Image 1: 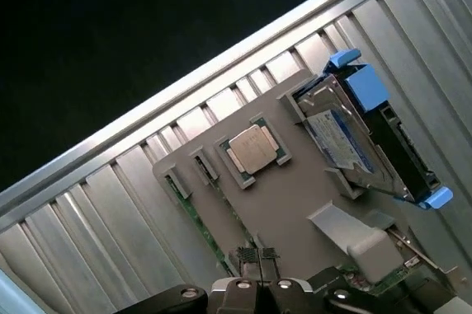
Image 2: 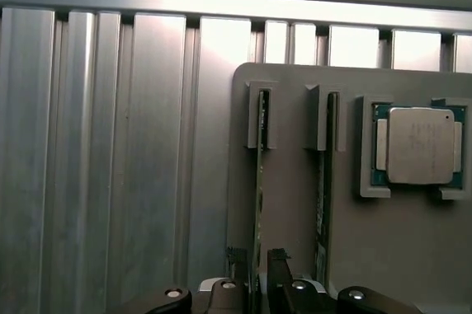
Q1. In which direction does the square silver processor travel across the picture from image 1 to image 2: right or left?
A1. right

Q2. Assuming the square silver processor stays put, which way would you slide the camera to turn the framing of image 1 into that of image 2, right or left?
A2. left

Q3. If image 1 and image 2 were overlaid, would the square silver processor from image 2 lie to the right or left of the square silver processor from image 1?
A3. right

